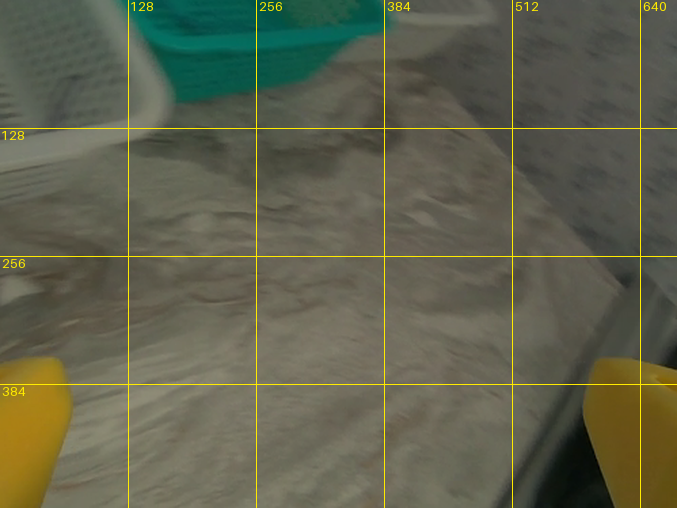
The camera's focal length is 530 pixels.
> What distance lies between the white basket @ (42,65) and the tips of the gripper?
35.6cm
